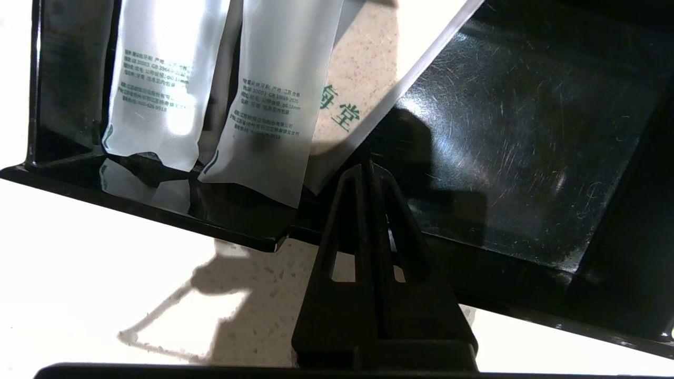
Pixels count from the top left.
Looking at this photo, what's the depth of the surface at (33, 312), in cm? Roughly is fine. Around 18 cm.
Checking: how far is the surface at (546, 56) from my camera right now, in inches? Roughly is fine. Around 5 in.
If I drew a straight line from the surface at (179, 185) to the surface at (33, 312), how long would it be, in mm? Around 133 mm.
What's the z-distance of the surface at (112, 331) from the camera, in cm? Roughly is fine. Around 18 cm.
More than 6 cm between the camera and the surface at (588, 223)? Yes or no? Yes.
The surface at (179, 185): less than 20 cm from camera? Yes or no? Yes.
